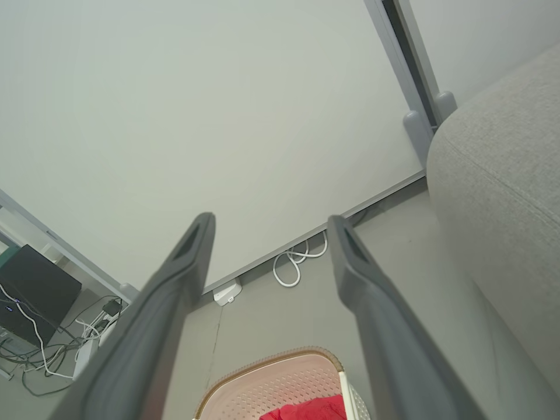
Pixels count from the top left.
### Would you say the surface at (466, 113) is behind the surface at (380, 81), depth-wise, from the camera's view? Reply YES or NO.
NO

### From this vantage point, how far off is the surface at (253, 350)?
728 mm

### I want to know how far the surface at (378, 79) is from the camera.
610 mm

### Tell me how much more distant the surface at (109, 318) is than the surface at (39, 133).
646 mm

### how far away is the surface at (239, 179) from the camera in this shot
717 mm

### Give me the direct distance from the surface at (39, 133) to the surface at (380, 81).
779 mm

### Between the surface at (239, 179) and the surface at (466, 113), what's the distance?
496 mm

